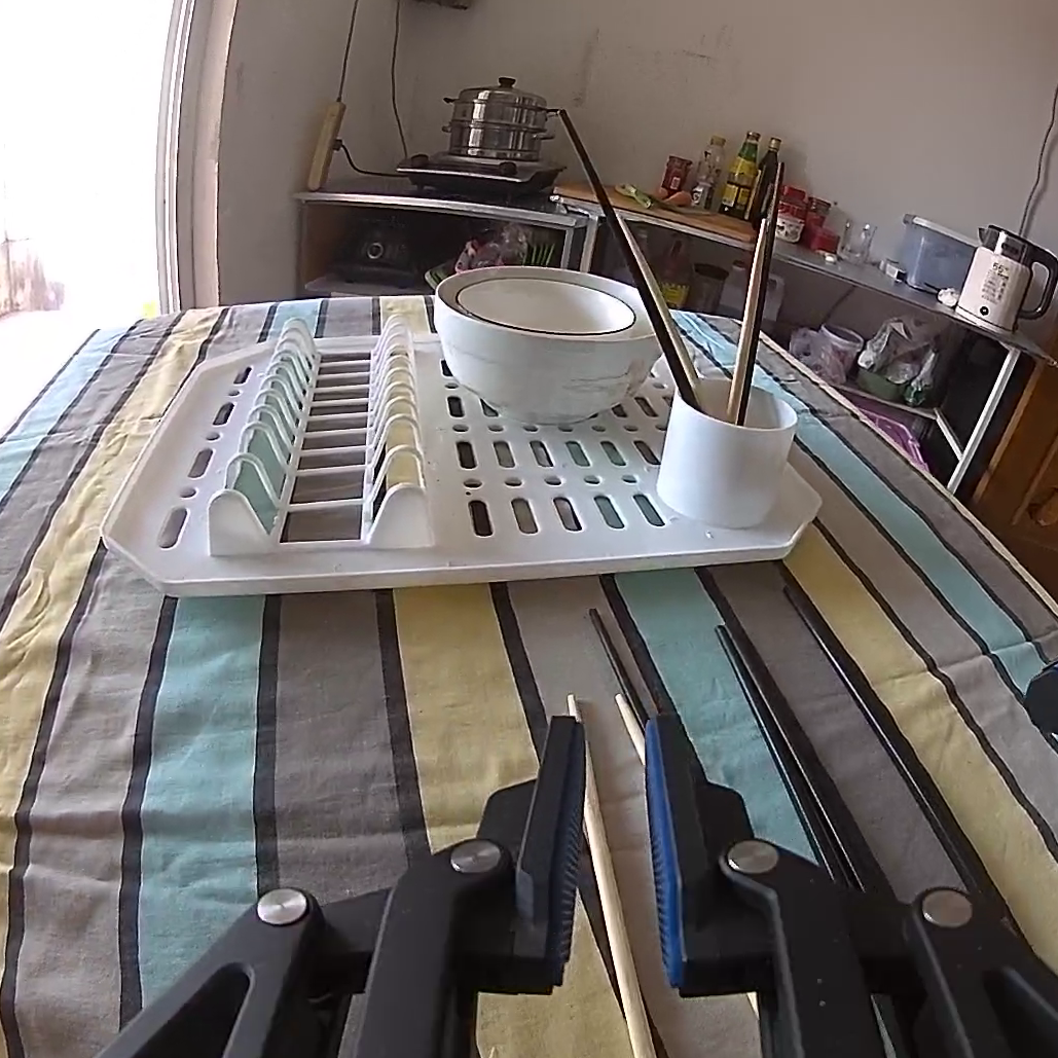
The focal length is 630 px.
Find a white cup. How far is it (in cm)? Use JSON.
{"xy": [722, 471], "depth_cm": 31.8}
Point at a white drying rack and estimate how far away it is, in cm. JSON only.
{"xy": [305, 462], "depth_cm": 32.5}
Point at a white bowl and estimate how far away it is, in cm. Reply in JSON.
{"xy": [551, 345], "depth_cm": 33.1}
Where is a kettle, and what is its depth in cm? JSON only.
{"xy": [1001, 266], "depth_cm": 108.0}
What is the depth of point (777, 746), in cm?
24.5
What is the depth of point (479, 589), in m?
0.281
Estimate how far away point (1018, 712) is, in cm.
28.9
